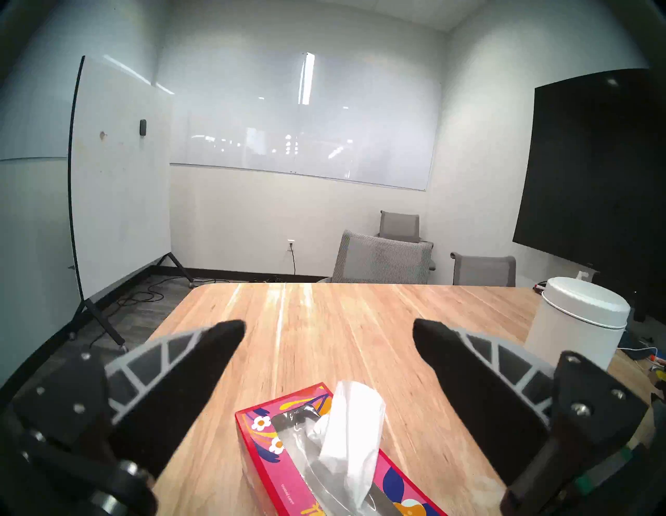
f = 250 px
farther one between the tissue at column 351, row 432 and point column 309, row 19:
Point column 309, row 19.
point column 268, row 152 depth:
2.5 metres.
sensor-to-point column 94, row 204 distance:
1.4 metres.
